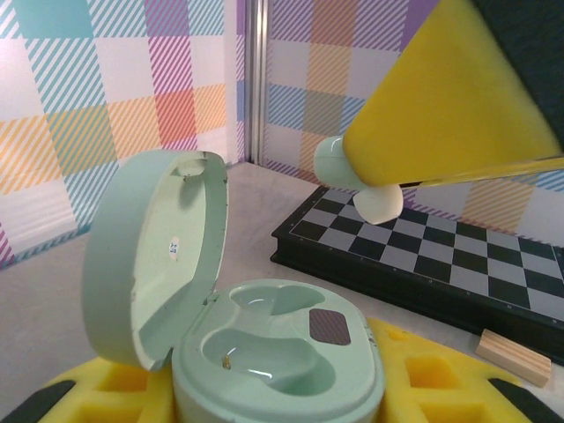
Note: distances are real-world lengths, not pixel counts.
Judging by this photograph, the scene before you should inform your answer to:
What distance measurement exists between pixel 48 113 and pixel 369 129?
0.501m

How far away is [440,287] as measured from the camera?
0.378 m

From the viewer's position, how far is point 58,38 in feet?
1.416

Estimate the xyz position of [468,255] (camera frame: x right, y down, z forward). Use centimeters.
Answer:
(24.2, 5.4, 43.4)

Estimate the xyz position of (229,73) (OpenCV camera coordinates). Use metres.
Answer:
(-0.098, -0.287, 0.712)

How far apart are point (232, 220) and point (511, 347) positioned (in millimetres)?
394

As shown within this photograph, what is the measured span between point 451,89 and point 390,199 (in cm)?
3.0

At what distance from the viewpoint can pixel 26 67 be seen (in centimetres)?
41.3

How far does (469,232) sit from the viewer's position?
18.98 inches

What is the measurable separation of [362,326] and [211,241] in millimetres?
48

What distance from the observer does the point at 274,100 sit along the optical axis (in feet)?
2.525

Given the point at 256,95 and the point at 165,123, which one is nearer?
the point at 165,123

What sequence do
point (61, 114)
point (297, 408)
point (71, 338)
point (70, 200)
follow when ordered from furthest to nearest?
1. point (70, 200)
2. point (61, 114)
3. point (71, 338)
4. point (297, 408)

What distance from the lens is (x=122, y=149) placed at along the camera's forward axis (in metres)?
0.553

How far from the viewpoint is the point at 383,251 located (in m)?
0.432

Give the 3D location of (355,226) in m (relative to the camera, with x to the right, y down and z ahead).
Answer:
(0.110, 0.019, 0.484)

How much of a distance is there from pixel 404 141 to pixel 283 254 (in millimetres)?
396

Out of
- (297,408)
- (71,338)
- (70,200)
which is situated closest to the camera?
(297,408)

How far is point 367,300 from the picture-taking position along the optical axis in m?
0.414

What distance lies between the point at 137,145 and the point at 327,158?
1.818 ft

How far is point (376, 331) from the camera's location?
0.078m

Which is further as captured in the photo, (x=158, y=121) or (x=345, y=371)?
(x=158, y=121)
